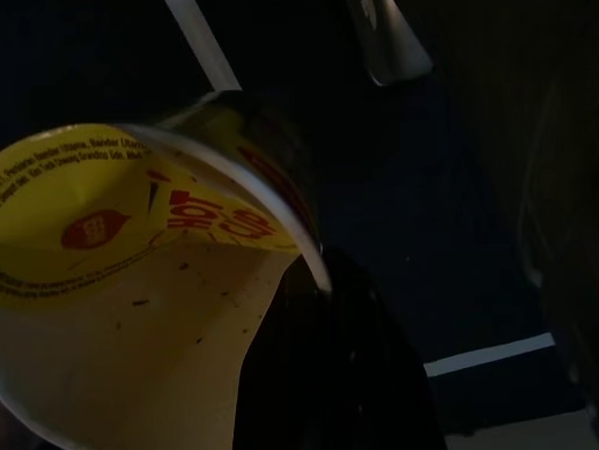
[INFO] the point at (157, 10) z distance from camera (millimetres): 496
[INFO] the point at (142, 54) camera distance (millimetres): 517
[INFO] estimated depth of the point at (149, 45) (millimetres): 512
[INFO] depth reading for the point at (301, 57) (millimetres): 501
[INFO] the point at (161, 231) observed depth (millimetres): 149
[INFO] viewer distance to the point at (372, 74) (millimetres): 499
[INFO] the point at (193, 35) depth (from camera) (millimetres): 502
